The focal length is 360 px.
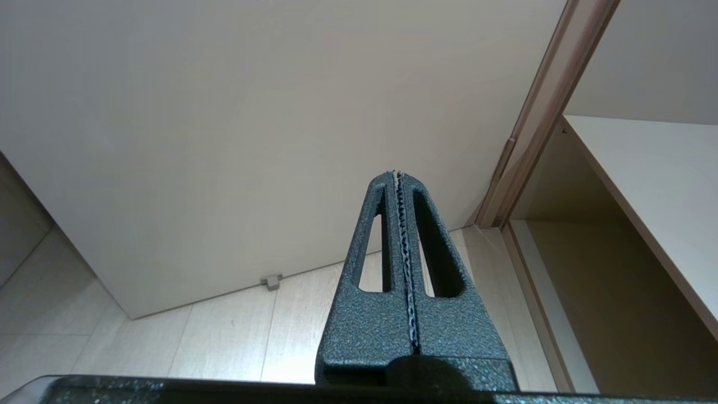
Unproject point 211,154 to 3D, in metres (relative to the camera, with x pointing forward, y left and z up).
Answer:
(0.563, 0.235, 0.074)

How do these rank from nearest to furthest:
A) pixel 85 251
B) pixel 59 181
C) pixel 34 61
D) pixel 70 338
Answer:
pixel 34 61 < pixel 59 181 < pixel 85 251 < pixel 70 338

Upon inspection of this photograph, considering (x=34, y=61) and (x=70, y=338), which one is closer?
(x=34, y=61)

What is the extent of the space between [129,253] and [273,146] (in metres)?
0.33

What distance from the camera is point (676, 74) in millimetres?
691

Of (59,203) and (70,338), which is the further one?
(70,338)

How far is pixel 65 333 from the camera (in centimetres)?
76.3

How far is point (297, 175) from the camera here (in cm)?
67.1

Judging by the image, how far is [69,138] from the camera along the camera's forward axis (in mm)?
460

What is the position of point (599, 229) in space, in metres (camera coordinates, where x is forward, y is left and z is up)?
(0.978, -0.659, -0.078)

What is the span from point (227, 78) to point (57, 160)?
250 mm

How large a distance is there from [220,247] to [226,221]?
0.248ft

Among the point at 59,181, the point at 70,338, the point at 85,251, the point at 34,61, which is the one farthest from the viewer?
the point at 70,338

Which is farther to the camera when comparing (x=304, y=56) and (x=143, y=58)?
(x=304, y=56)

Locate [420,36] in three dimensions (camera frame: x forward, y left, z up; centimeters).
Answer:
(57.8, -9.7, 26.7)

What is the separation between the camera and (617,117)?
0.76 meters

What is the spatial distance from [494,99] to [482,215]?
38.2 cm

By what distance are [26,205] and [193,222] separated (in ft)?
2.00

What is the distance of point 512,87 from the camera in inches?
29.43

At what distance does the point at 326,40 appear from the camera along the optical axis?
0.51 meters

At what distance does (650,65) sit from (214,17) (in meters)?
0.78

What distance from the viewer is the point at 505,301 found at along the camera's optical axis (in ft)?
3.03

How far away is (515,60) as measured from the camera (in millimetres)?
701
